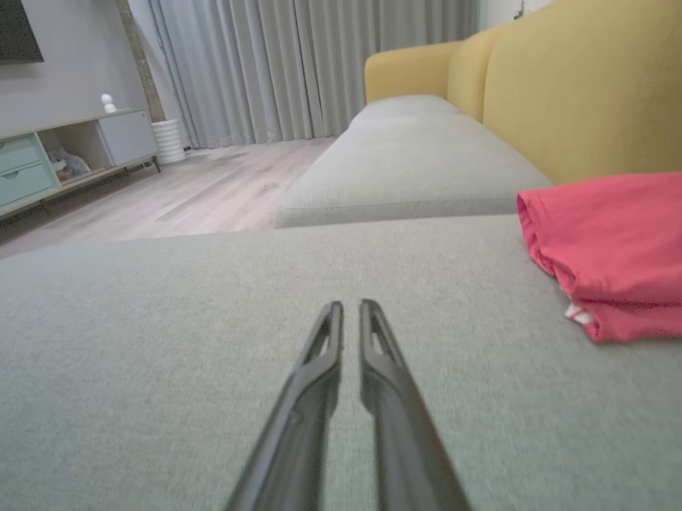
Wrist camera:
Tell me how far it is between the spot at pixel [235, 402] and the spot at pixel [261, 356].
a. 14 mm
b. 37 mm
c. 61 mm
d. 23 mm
b
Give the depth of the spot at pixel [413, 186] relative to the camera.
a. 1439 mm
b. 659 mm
b
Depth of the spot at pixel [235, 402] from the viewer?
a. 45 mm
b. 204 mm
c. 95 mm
b
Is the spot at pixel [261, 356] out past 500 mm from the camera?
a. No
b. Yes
a
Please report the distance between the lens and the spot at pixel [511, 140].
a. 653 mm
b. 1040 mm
b
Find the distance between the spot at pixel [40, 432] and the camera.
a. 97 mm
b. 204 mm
b
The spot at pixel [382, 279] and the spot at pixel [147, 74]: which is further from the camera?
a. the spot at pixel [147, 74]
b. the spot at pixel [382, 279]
a
